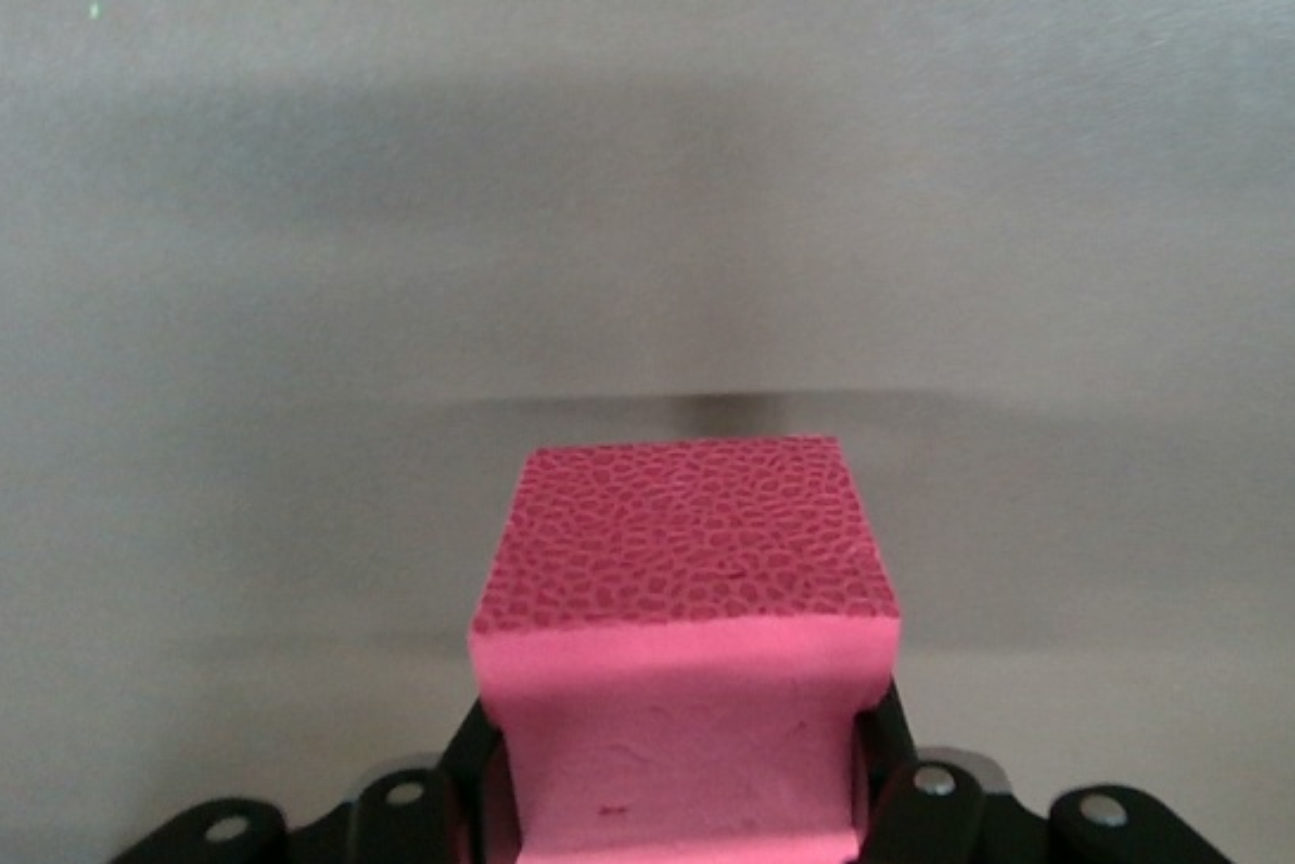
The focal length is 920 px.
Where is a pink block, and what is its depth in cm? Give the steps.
Position in the image: (686, 623)
Edge pixels: (480, 683), (885, 683)
Span in pixels = 885 − 480 = 405 px
Physical span ≈ 5.7 cm
Depth = focal length × physical span ÷ span in pixels = 920 × 5.7 ÷ 405 = 12.9 cm
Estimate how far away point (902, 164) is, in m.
0.203
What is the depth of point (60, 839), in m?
0.263
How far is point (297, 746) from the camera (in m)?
0.248
